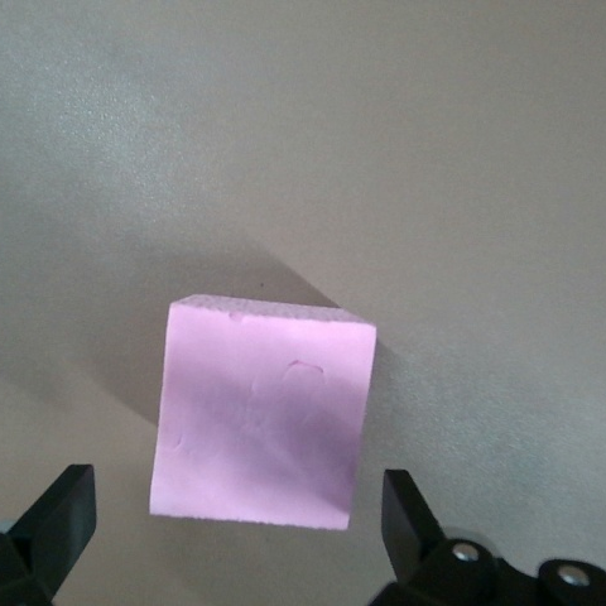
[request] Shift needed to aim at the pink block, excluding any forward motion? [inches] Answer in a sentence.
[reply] The offset is 0.4 in right and 1.7 in up.
